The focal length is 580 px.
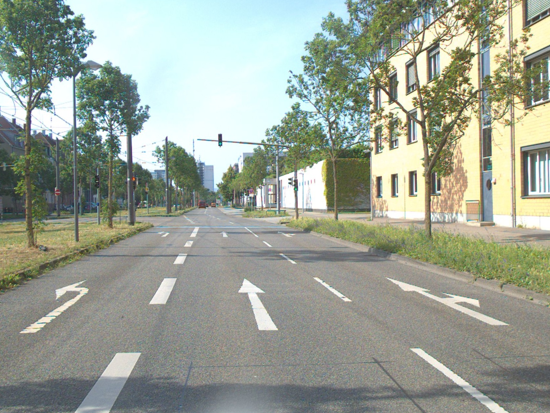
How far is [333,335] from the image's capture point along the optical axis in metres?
6.65

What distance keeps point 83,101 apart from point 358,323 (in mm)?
25920

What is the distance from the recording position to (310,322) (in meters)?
7.23

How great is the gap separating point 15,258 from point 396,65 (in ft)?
44.5

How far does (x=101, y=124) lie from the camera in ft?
98.3

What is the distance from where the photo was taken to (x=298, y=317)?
759 centimetres

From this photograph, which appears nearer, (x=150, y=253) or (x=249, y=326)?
(x=249, y=326)

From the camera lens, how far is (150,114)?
30.7 meters

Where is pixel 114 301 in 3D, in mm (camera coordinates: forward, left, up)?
(8641, 2425, -1370)

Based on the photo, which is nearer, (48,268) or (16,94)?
(48,268)

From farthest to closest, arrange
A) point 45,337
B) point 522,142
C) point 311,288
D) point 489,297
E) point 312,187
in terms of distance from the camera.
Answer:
point 312,187 → point 522,142 → point 311,288 → point 489,297 → point 45,337

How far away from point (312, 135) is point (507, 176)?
1071 centimetres

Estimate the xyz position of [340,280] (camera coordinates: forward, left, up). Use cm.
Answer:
(1111, -126, -136)

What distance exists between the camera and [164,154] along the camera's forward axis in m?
73.3

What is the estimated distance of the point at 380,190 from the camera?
4585 centimetres

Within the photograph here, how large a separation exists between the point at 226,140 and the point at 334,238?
60.6 feet

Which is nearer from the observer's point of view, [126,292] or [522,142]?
[126,292]

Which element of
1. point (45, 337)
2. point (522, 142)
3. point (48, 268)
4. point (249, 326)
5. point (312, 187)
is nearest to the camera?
point (45, 337)

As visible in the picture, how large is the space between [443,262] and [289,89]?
2002 cm

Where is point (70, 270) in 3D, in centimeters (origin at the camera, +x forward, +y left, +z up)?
(1273, 455, -135)

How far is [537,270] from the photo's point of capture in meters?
10.2

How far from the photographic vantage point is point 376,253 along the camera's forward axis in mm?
17252

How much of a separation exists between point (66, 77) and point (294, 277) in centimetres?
1066
